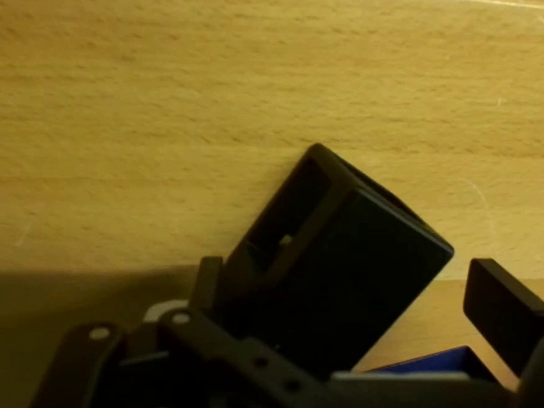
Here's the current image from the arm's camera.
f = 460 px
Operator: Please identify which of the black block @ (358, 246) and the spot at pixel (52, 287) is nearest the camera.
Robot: The black block @ (358, 246) is closer.
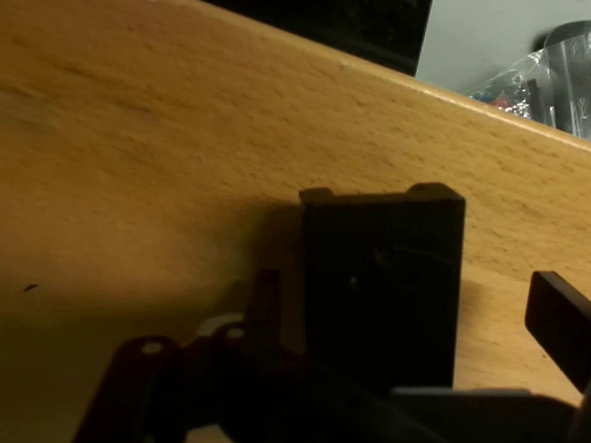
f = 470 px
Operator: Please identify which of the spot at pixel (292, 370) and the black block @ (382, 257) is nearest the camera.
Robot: The spot at pixel (292, 370) is closer.
